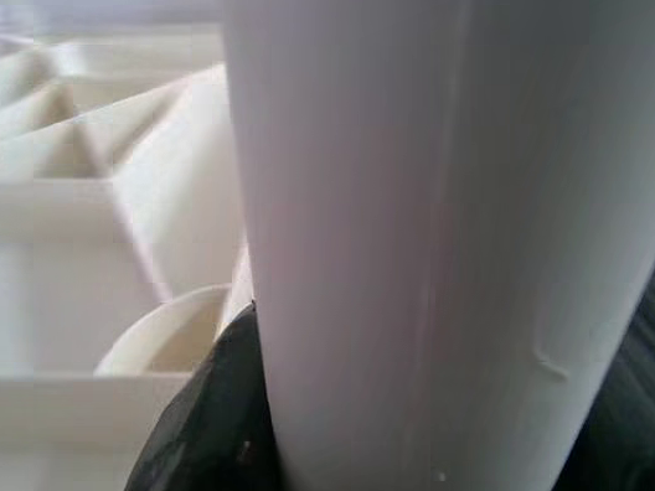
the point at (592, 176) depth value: 46 mm
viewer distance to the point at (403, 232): 49 mm
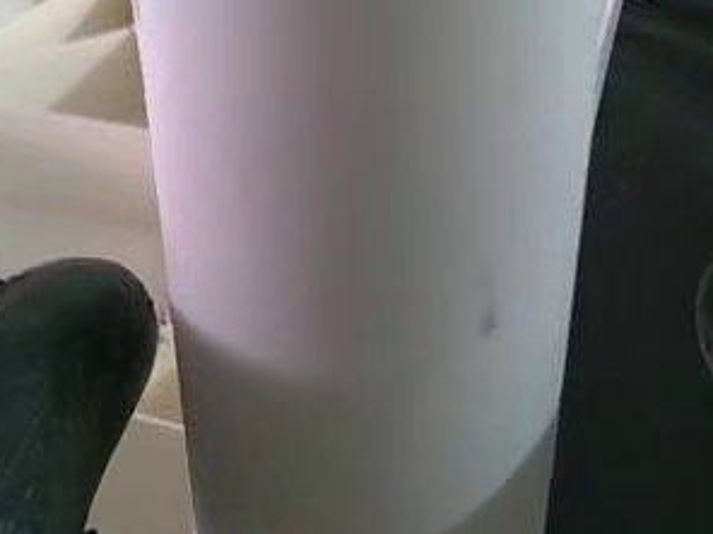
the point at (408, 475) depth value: 82 mm
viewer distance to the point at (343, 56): 66 mm
